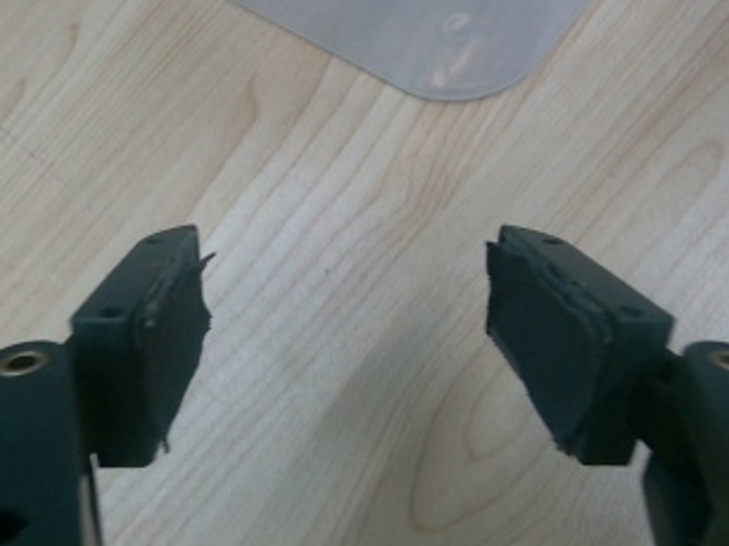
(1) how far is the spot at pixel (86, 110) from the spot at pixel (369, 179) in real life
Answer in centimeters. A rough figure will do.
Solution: 12 centimeters
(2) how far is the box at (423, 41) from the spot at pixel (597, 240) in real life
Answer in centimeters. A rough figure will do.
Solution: 9 centimeters
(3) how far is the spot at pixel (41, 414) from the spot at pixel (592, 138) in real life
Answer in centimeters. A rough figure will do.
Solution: 15 centimeters
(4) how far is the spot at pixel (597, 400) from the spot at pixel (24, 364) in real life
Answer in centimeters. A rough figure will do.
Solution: 8 centimeters
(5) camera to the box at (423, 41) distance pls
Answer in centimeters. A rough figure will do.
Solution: 17 centimeters
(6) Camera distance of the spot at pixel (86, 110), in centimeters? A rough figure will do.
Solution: 19 centimeters
